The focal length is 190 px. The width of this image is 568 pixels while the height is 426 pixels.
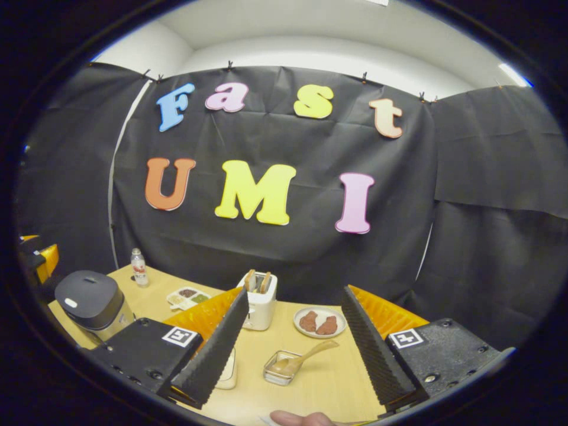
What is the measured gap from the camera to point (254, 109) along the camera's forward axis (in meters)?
0.898

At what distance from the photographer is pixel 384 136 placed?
871 mm

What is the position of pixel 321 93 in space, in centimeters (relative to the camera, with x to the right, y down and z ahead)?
(20.5, -79.8, 89.9)

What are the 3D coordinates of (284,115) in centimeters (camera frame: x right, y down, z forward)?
(-0.6, -58.3, 89.4)

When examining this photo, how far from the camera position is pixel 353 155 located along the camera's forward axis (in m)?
0.880

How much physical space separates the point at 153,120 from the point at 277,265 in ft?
4.077

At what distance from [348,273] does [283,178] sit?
607mm

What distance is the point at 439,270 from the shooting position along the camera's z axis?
66.8 cm

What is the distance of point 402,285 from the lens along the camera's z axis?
80.9 cm

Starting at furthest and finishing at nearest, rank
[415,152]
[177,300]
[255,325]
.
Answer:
1. [415,152]
2. [177,300]
3. [255,325]

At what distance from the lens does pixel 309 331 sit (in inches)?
21.29

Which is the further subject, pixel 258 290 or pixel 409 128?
pixel 409 128

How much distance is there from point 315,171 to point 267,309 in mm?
704

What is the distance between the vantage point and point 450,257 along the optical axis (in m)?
0.630

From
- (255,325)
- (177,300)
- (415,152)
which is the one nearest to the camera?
(255,325)

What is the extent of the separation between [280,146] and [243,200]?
349 mm

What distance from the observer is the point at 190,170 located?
0.875 m

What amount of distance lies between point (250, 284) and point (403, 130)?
118.2 cm

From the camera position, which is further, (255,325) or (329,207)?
(329,207)

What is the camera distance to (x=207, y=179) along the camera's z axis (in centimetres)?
88.6

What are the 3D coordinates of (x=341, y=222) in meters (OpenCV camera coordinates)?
(0.264, 0.051, 0.850)

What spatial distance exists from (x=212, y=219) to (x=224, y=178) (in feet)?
0.765
